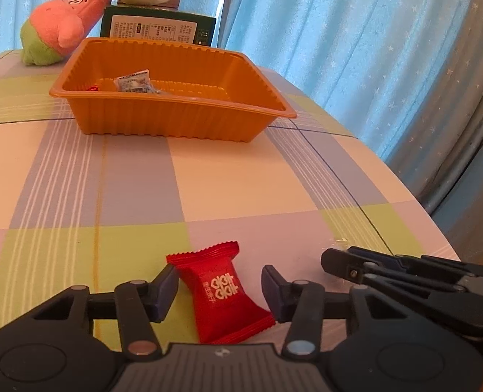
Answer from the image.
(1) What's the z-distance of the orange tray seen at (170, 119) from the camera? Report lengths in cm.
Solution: 28.1 centimeters.
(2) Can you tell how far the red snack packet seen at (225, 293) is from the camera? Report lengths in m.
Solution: 0.151 meters.
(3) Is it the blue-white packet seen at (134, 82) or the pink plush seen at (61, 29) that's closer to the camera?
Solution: The blue-white packet.
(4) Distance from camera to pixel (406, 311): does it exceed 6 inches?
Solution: No.
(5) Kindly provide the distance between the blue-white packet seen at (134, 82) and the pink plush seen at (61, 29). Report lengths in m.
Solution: 0.260 meters.
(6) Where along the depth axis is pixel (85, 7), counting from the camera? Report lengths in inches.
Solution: 15.1 inches.
